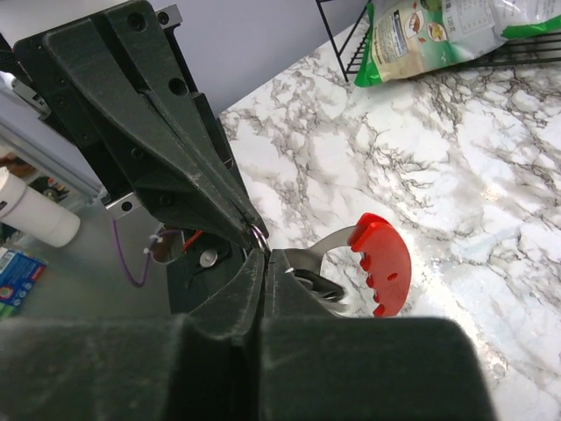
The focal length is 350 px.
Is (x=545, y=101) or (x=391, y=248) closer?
(x=391, y=248)

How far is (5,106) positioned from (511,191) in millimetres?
795

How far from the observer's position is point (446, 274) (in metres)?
0.345

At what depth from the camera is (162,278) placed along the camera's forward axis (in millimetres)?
526

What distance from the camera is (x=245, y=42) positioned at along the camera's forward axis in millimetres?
666

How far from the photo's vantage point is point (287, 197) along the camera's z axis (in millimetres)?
501

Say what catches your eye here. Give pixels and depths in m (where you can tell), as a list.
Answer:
- keyring [260, 236]
- green packet [421, 35]: 0.445 m
- red clip [383, 267]

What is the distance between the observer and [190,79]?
173 mm

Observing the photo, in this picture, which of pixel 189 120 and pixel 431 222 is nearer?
pixel 189 120

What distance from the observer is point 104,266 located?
61.0 centimetres

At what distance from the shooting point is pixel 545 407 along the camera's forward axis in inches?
10.27

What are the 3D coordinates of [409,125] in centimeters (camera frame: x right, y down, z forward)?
(17.4, -11.9, 47.0)

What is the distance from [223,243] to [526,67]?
46.5 cm

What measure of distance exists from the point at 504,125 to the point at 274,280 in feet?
1.377

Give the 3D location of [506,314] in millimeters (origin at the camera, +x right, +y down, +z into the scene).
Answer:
(199, 91, 304)

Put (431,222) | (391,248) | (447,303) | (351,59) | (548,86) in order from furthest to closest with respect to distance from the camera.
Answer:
(351,59)
(548,86)
(431,222)
(447,303)
(391,248)

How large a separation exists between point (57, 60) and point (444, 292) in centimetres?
35.0

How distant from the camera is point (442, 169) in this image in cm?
41.1
